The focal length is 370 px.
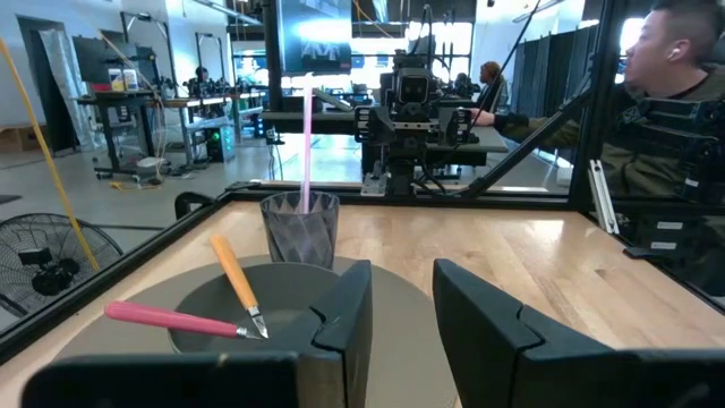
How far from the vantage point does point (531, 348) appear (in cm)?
5.8

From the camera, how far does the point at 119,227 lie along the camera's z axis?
277.0cm

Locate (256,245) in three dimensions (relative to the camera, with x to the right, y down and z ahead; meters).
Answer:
(-0.178, 0.059, 0.600)

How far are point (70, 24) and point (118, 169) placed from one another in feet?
6.70

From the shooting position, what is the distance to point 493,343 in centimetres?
6.7

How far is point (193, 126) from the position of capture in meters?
4.23

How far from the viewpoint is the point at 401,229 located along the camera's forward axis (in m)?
0.66

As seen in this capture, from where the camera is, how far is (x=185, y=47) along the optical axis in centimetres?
464.3

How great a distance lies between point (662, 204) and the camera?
0.74 m

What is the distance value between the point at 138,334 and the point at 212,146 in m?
4.53

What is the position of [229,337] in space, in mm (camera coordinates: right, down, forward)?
(-121, 113, 325)

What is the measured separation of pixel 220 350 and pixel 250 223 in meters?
0.38

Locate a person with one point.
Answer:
(655, 66)

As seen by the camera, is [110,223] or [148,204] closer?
[110,223]

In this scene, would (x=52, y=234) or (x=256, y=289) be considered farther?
(x=52, y=234)

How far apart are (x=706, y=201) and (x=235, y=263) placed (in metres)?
0.92

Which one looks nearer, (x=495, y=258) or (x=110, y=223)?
(x=495, y=258)

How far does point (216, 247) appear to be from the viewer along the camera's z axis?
39.6 cm
